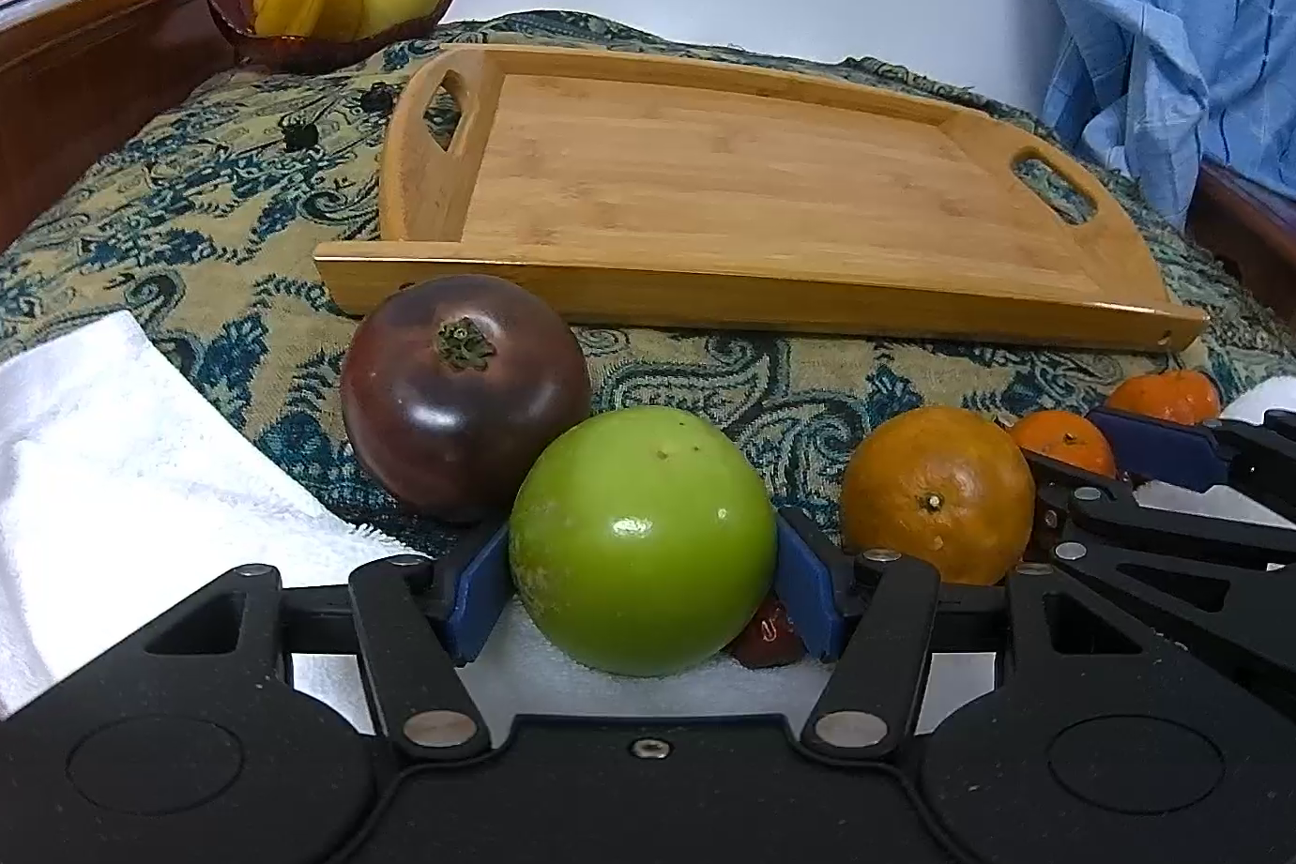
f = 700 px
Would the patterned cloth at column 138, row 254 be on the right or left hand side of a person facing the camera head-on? right
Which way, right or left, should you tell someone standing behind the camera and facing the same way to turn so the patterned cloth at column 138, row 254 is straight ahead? left
